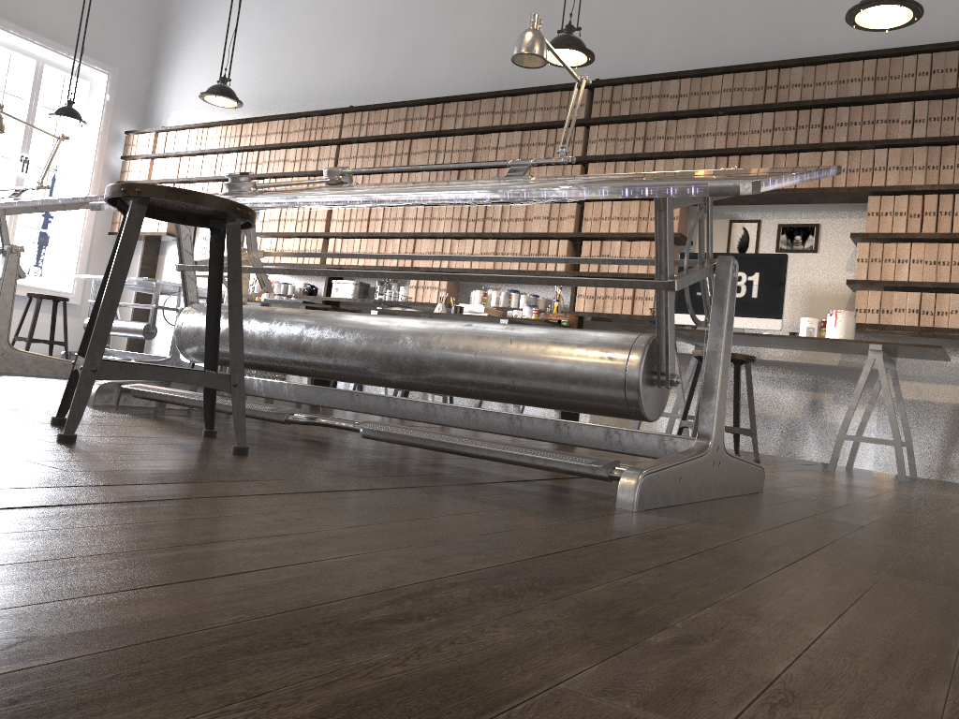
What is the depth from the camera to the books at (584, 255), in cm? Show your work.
Edge pixels: (587, 240), (584, 272)
Real size across the line of sight ~ 22.3 cm
Size in the image = sqrt((587 - 584)**2 + (272 - 240)**2) = 32 px
Focal length ~ 830 px
Distance = focal length * real size / size in the image = 830 * 22.3 / 32 = 578.4 cm
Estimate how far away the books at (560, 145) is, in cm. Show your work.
Edge pixels: (563, 127), (561, 158)
Real size across the line of sight ~ 22.3 cm
Size in the image = sqrt((563 - 561)**2 + (158 - 127)**2) = 31 px
Distance = focal length * real size / size in the image = 830 * 22.3 / 31 = 597.1 cm
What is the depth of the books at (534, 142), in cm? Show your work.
Edge pixels: (534, 130), (531, 159)
Real size across the line of sight ~ 21.6 cm
Size in the image = sqrt((534 - 531)**2 + (159 - 130)**2) = 29 px
Distance = focal length * real size / size in the image = 830 * 21.6 / 29 = 618.2 cm
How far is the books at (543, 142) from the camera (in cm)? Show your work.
Edge pixels: (544, 129), (539, 158)
Real size across the line of sight ~ 21.9 cm
Size in the image = sqrt((544 - 539)**2 + (158 - 129)**2) = 29 px
Distance = focal length * real size / size in the image = 830 * 21.9 / 29 = 626.8 cm
